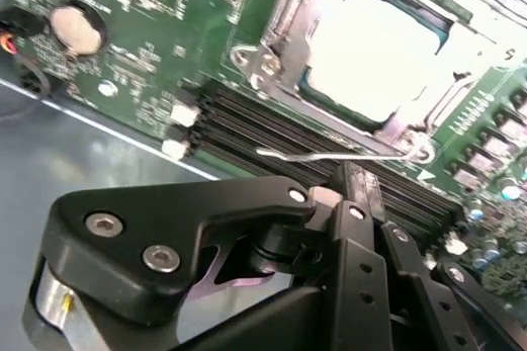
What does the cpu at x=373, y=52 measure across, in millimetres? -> 48 millimetres or so.
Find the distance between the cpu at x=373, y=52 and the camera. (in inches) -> 6.2 inches.
